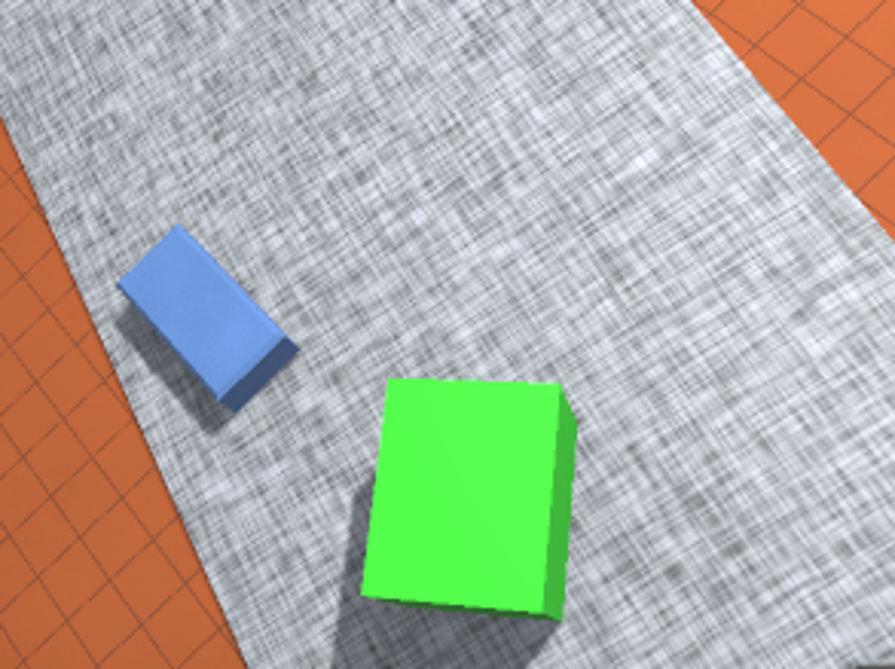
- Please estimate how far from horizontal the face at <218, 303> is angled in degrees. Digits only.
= 1
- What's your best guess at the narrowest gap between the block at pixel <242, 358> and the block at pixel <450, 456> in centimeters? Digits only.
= 4.4
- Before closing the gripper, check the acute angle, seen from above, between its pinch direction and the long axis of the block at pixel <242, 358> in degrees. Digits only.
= 47
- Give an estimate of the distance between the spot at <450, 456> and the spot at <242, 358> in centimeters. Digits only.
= 7.7
